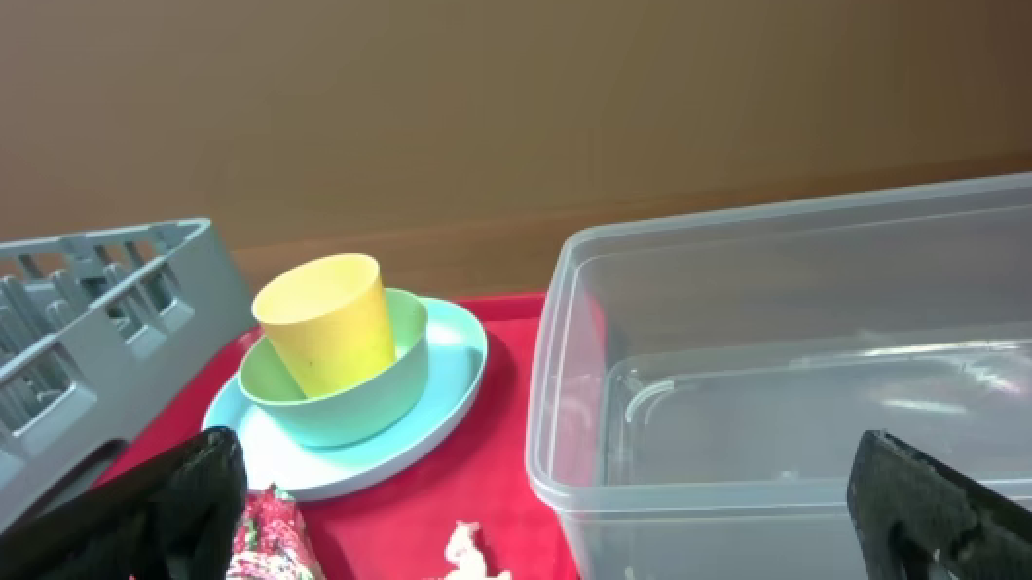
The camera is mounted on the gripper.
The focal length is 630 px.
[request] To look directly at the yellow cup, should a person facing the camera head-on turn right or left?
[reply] Right.
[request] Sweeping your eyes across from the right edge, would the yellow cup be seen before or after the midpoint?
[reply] After.
